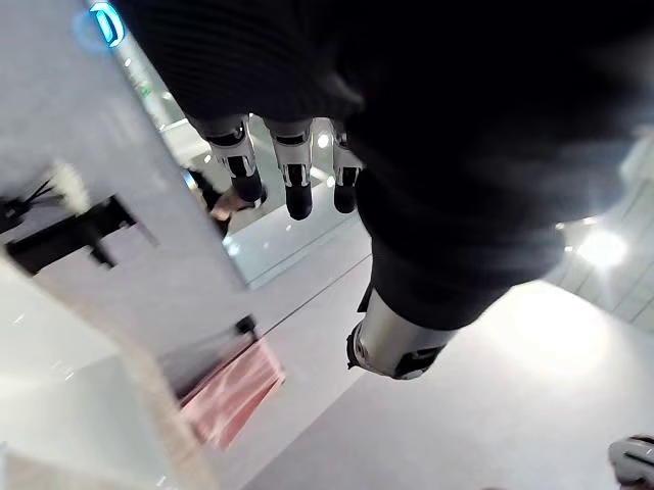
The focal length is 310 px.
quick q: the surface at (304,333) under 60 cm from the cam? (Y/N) N
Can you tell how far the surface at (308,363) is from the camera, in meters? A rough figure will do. 1.22
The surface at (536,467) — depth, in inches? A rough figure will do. 54
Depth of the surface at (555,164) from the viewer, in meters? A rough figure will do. 0.05
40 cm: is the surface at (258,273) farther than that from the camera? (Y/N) Y
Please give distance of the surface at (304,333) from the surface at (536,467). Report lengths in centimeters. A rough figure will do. 123
